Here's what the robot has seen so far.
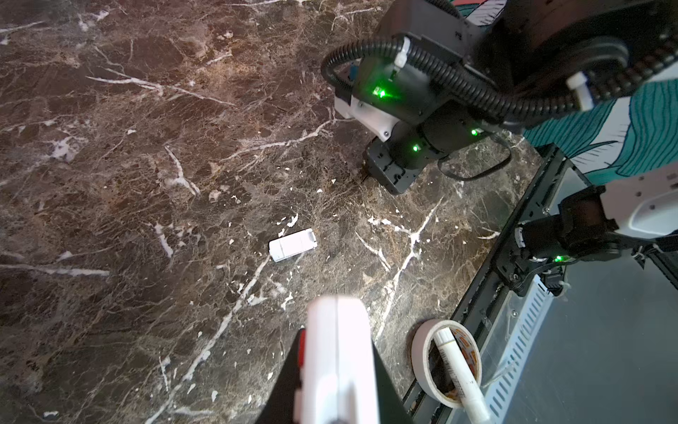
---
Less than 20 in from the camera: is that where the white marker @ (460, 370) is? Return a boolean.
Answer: true
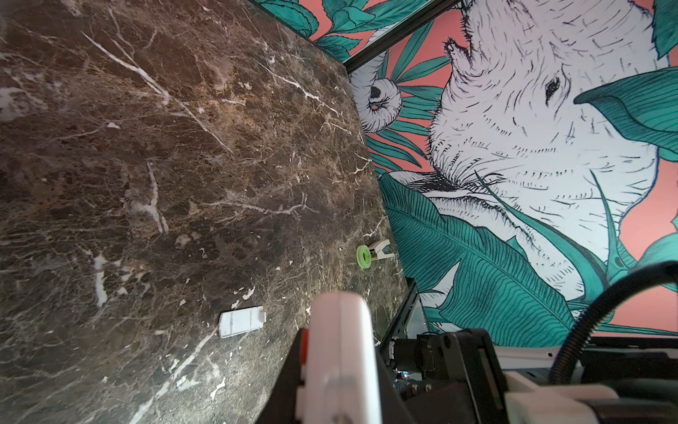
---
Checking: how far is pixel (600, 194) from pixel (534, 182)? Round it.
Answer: 5 in
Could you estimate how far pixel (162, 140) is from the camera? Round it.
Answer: 10 in
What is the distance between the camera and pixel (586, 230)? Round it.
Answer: 23 in
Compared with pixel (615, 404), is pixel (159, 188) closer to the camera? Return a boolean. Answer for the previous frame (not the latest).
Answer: true
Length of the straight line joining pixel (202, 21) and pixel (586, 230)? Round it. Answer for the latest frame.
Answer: 36 in
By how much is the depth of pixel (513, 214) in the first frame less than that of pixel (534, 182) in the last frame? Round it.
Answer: 6 in
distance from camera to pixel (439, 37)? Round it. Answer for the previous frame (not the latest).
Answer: 6 in
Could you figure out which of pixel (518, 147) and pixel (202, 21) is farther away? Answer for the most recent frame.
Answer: pixel (518, 147)
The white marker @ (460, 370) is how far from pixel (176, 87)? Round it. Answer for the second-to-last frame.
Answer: 20 in
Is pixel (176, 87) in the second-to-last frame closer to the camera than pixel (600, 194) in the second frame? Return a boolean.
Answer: true
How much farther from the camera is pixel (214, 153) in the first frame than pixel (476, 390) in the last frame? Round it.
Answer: 7 in
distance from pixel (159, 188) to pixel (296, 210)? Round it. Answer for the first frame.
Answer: 6 in
